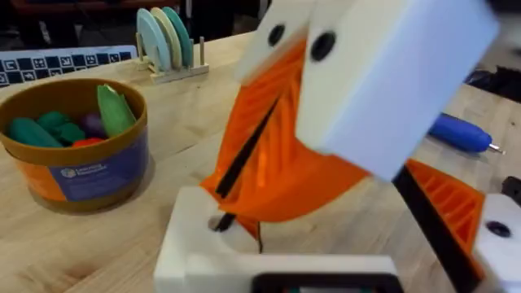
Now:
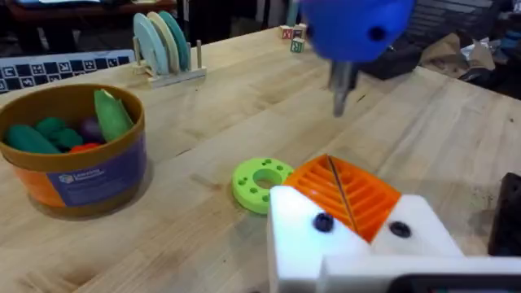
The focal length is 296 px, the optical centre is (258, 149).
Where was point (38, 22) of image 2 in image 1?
[40, 15]
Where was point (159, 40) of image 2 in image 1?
[162, 36]
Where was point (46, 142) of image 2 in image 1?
[48, 135]
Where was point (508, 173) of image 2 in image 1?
[509, 177]
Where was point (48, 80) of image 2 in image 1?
[49, 74]
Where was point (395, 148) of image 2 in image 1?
hidden
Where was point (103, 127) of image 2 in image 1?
[106, 122]
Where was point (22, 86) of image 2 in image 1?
[23, 80]
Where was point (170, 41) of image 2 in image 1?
[173, 37]
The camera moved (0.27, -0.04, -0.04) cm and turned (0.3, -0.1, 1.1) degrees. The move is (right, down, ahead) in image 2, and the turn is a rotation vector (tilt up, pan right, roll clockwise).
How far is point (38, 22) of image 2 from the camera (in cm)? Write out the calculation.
In image 1: (40, 15)
Lens distortion: small
With the camera's turn undone = (40, 15) rotated by (-0.3, 0.1, -1.1) degrees = (39, 21)
Parallax in x = 39 − 38 = 1 px, too small to triangulate
Estimated depth ≈ 118.7 cm
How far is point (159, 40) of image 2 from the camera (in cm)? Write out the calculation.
In image 1: (162, 36)
Lens distortion: small
With the camera's turn undone = (162, 36) rotated by (-0.3, 0.1, -1.1) degrees = (161, 40)
Parallax in x = 161 − 159 = 2 px, too small to triangulate
Estimated depth ≈ 53.2 cm
